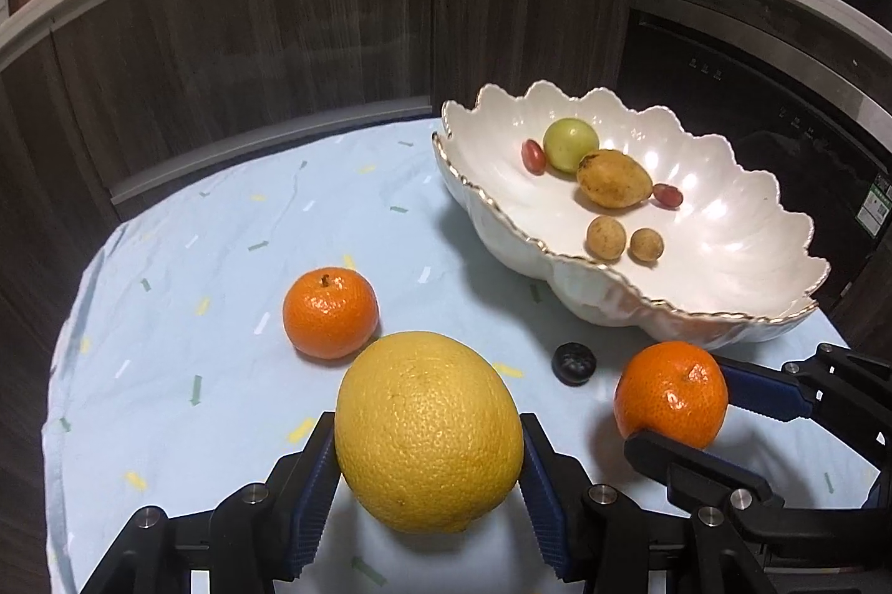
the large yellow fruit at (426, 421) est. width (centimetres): 5
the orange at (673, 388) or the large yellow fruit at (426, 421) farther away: orange
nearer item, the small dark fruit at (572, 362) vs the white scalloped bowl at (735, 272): small dark fruit
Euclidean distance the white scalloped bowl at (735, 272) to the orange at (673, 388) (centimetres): 19
